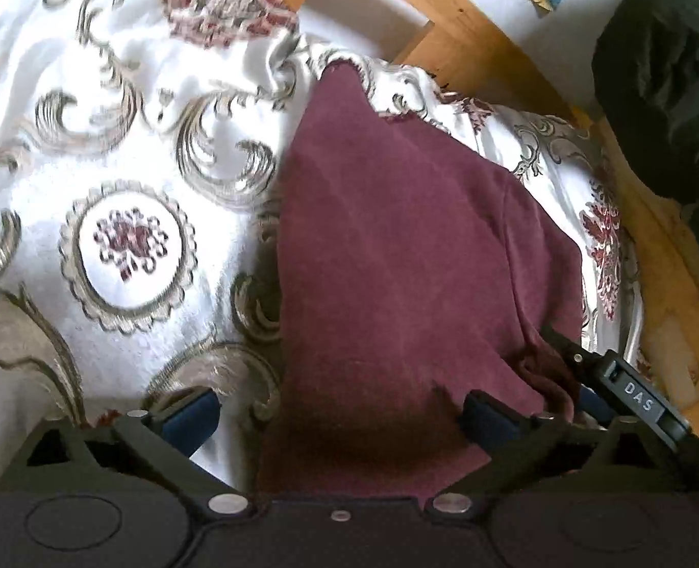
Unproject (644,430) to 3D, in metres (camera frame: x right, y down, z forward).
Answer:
(0.077, 0.037, 0.071)

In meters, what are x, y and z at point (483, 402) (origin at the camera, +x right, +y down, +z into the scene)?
(0.048, 0.042, 0.126)

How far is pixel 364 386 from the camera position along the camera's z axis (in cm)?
14.7

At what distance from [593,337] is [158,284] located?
0.379 m

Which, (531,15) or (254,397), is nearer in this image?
(254,397)

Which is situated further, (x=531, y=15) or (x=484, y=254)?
(x=531, y=15)

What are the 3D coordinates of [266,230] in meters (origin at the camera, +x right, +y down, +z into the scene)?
(-0.043, -0.028, 0.196)

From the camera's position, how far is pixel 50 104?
141mm

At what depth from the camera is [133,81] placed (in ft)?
0.614

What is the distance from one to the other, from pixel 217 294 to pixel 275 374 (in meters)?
0.045

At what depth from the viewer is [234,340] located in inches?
6.43

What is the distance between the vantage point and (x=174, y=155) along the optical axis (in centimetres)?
18.6

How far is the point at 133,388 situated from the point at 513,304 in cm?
21.7

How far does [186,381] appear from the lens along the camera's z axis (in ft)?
0.461

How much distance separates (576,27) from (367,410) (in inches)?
25.79

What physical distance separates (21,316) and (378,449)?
0.488 ft

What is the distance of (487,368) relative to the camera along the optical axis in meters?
0.195

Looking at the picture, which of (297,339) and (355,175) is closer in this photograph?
(297,339)

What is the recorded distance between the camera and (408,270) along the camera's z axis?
20.3 cm

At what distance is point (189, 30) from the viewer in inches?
9.59

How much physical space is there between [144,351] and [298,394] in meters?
0.063

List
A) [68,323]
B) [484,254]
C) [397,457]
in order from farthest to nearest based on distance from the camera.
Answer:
1. [484,254]
2. [397,457]
3. [68,323]

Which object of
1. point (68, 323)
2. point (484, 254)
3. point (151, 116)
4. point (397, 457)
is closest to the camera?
point (68, 323)
